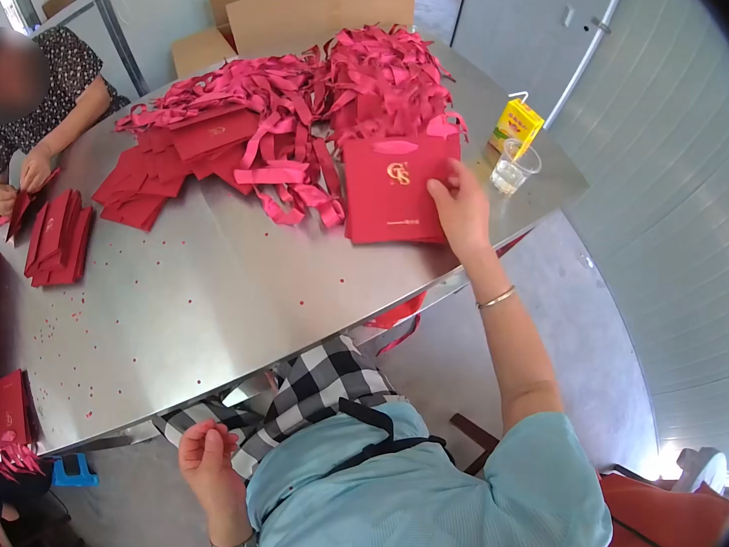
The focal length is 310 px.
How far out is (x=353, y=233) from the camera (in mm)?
401

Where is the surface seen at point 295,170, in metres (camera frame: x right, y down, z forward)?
(-0.092, -0.141, 0.393)

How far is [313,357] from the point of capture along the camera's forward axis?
505 mm

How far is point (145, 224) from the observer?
0.376 metres

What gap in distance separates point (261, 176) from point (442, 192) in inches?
9.64

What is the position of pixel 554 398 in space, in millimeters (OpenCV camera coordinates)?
(222, 137, 277)

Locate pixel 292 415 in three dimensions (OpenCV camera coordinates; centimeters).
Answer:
(-11.3, 23.5, 45.3)

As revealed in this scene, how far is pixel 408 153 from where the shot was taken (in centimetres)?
39.3

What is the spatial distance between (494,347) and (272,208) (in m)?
0.345

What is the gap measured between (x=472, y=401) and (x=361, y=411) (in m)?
0.844

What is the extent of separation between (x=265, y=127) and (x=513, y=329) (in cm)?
44.1

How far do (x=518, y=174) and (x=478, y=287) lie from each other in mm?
260

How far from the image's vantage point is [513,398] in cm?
30.9

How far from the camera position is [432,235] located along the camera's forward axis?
1.344 feet

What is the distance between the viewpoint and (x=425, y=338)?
3.805ft

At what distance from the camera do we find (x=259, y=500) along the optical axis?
12.14 inches

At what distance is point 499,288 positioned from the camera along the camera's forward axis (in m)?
0.344

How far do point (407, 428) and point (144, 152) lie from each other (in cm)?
62.9
